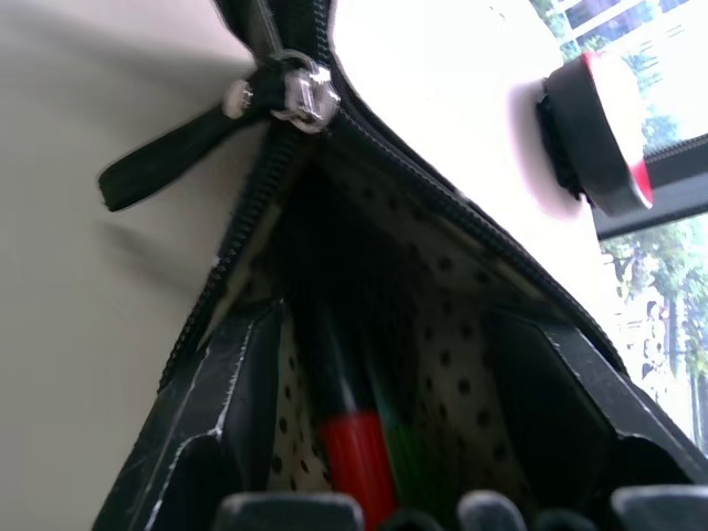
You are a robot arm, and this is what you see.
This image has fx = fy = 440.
* **depth to the surface at x=258, y=329:** 0.076 metres.
* **Euclidean distance the slider at x=294, y=91 to the pull strap at x=166, y=155:** 0.038 metres.
* **distance camera to the pull strap at x=166, y=155:** 0.095 metres.
* **range to the surface at x=467, y=372:** 0.093 metres.
* **distance camera to the surface at x=295, y=64:** 0.076 metres.
* **sensor-to-slider at x=294, y=91 distance:** 0.074 metres.
* **the surface at x=209, y=323 depth value:** 0.074 metres.
